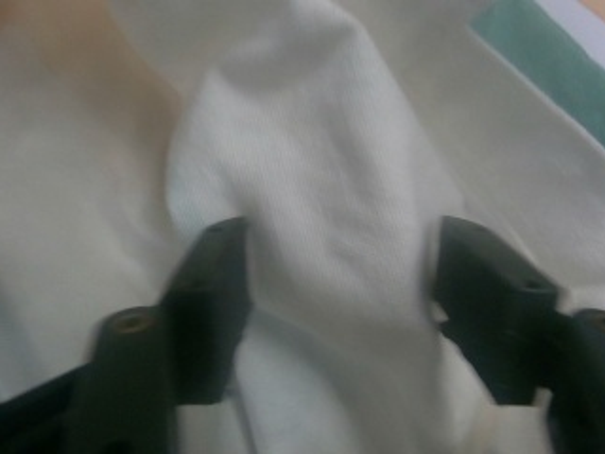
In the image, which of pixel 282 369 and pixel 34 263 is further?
pixel 34 263

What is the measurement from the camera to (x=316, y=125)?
90 millimetres

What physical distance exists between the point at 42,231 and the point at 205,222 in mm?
81

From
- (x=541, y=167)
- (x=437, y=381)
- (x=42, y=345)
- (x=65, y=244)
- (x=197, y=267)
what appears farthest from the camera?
(x=541, y=167)

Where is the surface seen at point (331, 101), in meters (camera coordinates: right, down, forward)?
(0.006, -0.027, 0.089)

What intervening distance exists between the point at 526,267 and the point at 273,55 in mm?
68

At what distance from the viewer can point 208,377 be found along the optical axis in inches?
2.74

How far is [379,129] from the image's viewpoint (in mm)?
87

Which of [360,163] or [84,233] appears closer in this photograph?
[360,163]

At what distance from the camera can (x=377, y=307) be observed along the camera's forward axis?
0.291 ft

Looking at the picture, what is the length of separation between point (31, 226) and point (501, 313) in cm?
14.6

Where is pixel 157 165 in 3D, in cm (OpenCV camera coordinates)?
(-5.3, -2.3, 15.1)

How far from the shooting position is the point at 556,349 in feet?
0.216

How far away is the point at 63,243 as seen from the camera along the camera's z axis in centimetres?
14.0

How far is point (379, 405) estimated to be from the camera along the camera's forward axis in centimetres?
10.4

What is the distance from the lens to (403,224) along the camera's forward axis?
87 mm

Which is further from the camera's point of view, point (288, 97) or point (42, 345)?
point (42, 345)

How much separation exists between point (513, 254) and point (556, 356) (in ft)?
0.068

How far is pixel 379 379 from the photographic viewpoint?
0.102 m

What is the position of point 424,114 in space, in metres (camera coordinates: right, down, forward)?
(0.059, -0.055, 0.199)

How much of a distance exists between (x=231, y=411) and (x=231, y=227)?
4.9cm

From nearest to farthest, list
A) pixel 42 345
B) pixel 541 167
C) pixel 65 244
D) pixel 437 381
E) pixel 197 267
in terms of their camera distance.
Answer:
pixel 197 267 < pixel 437 381 < pixel 42 345 < pixel 65 244 < pixel 541 167

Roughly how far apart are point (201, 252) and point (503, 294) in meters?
0.055
